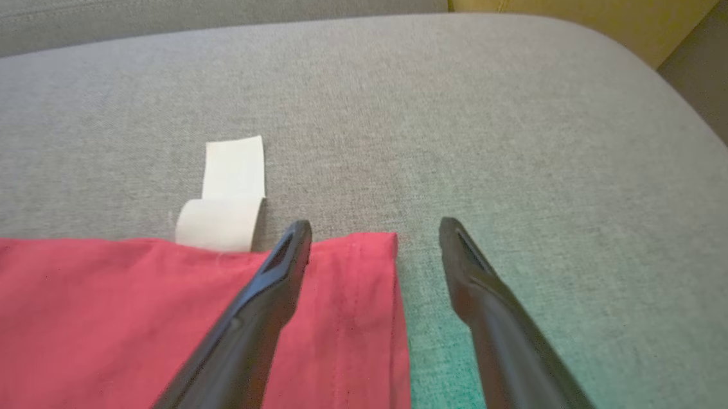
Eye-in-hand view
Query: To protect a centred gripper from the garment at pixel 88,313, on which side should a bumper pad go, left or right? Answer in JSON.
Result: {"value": "left"}
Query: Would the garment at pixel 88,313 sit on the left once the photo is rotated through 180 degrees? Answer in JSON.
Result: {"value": "no"}
